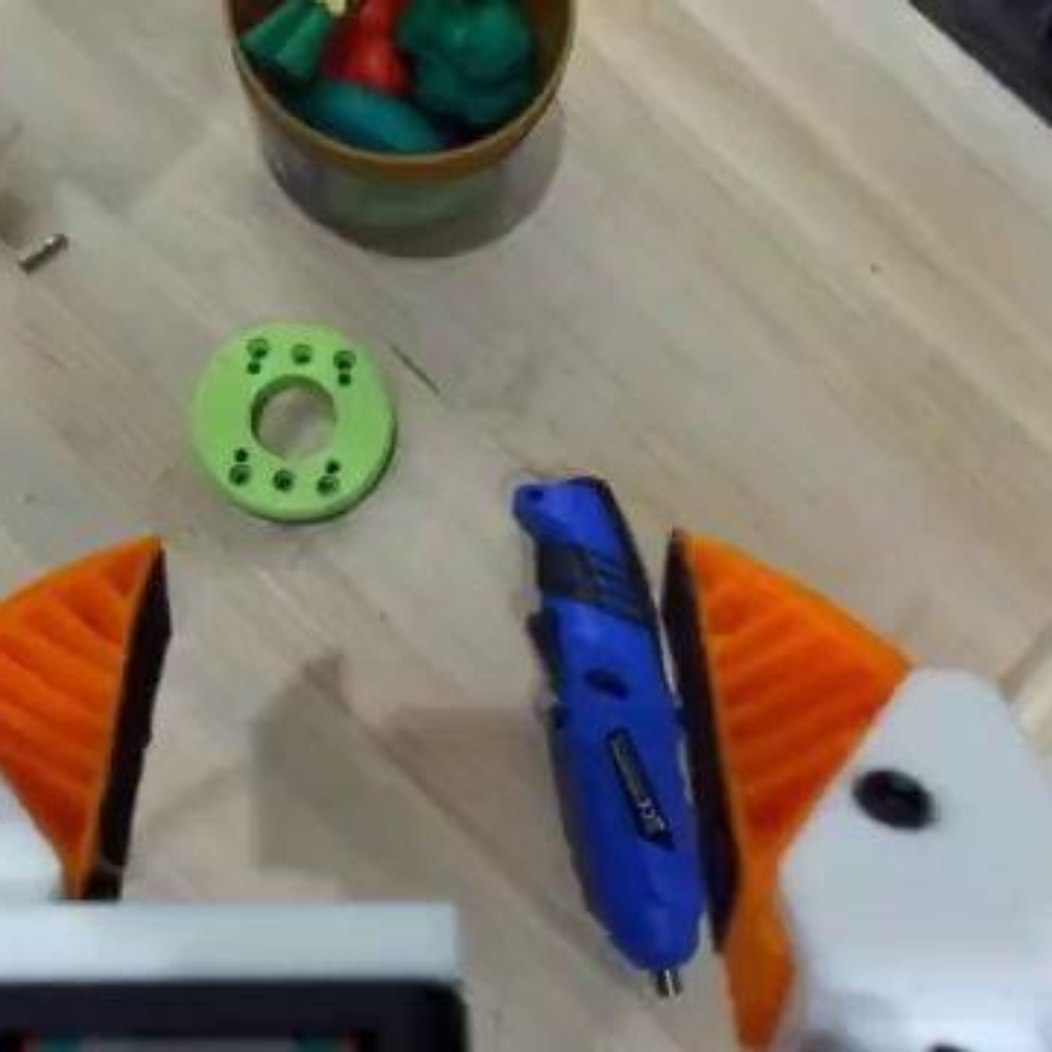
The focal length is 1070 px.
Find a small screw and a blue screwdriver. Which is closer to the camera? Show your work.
Small screw: pixel (45, 249), depth ≈ 49.5 cm
Blue screwdriver: pixel (618, 717), depth ≈ 43.1 cm
Compare the depths: 43.1 < 49.5
Closer: blue screwdriver
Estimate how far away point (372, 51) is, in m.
0.45
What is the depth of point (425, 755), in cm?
46.9
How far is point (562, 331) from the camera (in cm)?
50.3
